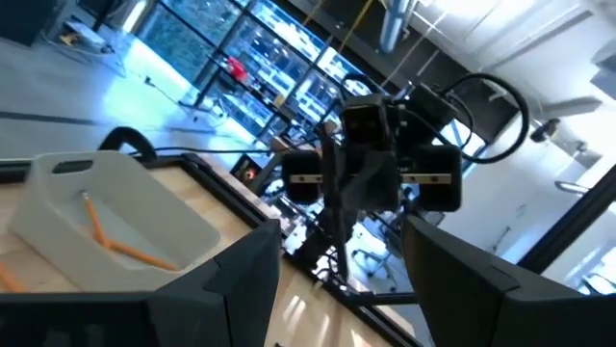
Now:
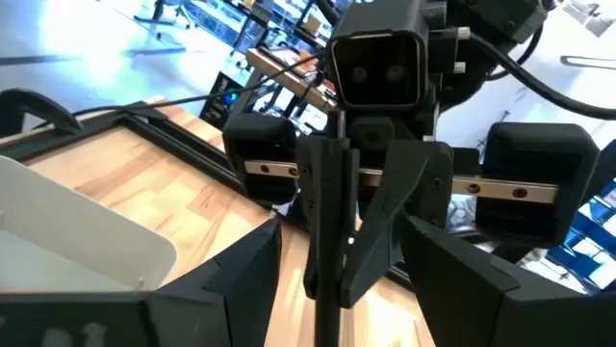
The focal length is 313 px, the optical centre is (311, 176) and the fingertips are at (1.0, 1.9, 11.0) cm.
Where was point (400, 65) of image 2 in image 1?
[373, 120]
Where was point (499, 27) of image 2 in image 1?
[432, 117]
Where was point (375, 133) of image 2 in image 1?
[363, 150]
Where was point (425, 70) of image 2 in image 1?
[385, 122]
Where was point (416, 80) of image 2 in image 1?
[381, 127]
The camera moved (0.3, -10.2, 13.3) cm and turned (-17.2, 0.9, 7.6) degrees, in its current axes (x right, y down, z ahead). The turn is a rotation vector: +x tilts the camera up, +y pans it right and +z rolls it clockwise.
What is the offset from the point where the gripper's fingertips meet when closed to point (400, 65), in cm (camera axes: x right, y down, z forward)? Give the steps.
Same point in image 1: (373, 120)
Lens distortion: small
Corrected for the turn = (373, 120) rotated by (17.2, -0.9, -7.6) degrees = (359, 6)
Disparity in y = 6 - 65 = -59 px
Pixels from centre = 6 - 176 = -170 px
Depth = (focal length * move down - pixels from centre * move ahead) / disparity = (313 * (-10.2) - (-170) * 13.3) / (-59) = (-3192.6 - (-2261)) / (-59) = -931.6 / (-59) = 15.8 cm
Right of the camera = (x - centre x) * depth / focal length = (400 - 311) * 15.8 / 313 = 4.5 cm
Down from the camera = (y - centre y) * depth / focal length = (65 - 176) * 15.8 / 313 = -5.6 cm
From the fingertips = (right, down, depth) - fingertips = (4.5, -5.6, 15.8) - (1.0, 1.9, 11.0) = (3.5, -7.5, 4.8) cm
Would the fingertips close on that exact spot? no
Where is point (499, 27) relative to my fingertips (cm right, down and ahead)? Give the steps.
Same point in image 1: (432, 117)
Lens distortion: small
Corrected for the turn = (432, 117) rotated by (17.2, -0.9, -7.6) degrees = (424, -7)
Disparity in x = 424 - 499 = -75 px
Pixels from centre = 424 - 311 = 113 px
Depth = (focal length * move right - pixels from centre * move ahead) / disparity = (313 * 0.3 - 113 * 13.3) / (-75) = (93.9 - 1502.9) / (-75) = -1409 / (-75) = 18.8 cm
Right of the camera: about 11.4 cm
Down from the camera: about -9.1 cm
From the fingertips = (right, down, depth) - fingertips = (11.4, -9.1, 18.8) - (1.0, 1.9, 11.0) = (10.4, -11.0, 7.8) cm
Would the fingertips close on that exact spot? no
